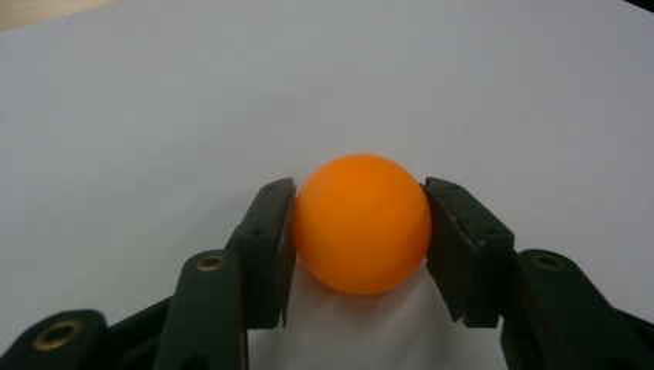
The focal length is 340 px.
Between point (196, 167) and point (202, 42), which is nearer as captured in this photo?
point (196, 167)

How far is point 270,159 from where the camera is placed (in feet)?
0.434

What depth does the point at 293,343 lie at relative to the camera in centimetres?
9.7

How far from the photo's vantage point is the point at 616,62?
0.195 meters

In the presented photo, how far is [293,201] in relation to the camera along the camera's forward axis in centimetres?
9.2

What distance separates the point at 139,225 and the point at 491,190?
0.431 feet

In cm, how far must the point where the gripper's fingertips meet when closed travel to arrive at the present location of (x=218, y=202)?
4.9

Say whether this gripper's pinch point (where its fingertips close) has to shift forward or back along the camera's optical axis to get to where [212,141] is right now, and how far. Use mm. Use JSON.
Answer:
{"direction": "forward", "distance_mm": 21}

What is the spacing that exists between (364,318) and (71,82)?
155mm

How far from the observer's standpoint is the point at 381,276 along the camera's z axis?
0.075m

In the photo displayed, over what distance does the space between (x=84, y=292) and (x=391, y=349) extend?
93 mm

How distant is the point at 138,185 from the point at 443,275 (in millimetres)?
106

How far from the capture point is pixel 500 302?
69 mm

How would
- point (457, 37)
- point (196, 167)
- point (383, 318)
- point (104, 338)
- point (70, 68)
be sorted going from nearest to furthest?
point (104, 338) < point (383, 318) < point (196, 167) < point (70, 68) < point (457, 37)

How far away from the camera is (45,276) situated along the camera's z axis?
0.329ft

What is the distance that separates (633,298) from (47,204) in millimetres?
203

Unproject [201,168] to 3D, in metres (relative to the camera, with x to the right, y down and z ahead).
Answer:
(-0.048, -0.006, 0.127)

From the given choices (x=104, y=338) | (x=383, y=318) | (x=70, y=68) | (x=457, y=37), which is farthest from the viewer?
(x=457, y=37)

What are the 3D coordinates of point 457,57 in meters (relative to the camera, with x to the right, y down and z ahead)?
(0.071, -0.070, 0.183)

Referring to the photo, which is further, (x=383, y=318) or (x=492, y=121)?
(x=492, y=121)

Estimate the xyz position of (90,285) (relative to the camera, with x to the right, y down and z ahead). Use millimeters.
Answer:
(-72, 30, 100)

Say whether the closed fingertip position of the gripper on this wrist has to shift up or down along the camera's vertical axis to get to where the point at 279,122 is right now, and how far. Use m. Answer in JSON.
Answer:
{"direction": "up", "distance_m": 0.034}

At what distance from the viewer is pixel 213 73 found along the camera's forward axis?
15.7 centimetres

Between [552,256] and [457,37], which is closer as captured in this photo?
[552,256]

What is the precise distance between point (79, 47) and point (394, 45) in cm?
15.7

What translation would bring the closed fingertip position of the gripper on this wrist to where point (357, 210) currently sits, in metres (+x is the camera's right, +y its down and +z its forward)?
(-0.003, -0.002, -0.043)

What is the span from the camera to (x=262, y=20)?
183mm
